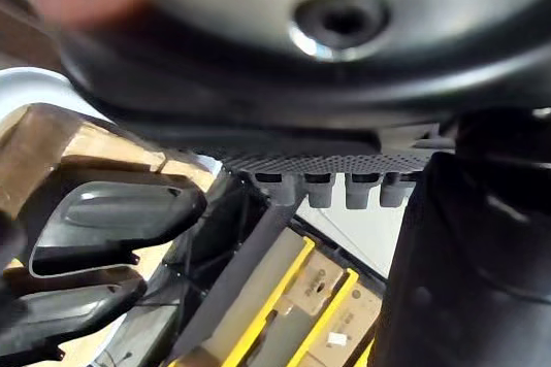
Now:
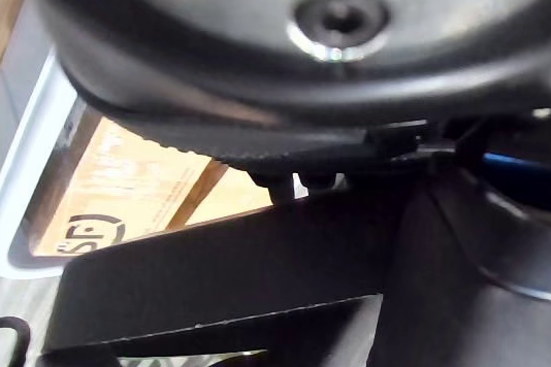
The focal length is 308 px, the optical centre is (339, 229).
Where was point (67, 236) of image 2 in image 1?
out of view
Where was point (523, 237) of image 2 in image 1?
on the gripper
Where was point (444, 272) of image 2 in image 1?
on the gripper
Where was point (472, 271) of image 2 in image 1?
on the gripper
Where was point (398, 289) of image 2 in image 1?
on the gripper
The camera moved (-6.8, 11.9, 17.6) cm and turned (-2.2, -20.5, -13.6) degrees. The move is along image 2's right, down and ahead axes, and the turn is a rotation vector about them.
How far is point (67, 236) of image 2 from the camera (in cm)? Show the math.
Match in image 1: out of view, so can't triangulate
Estimated depth: about 38.6 cm
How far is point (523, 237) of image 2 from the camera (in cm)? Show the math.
Match in image 1: it moves with the camera, so can't triangulate
Estimated depth: about 3.9 cm
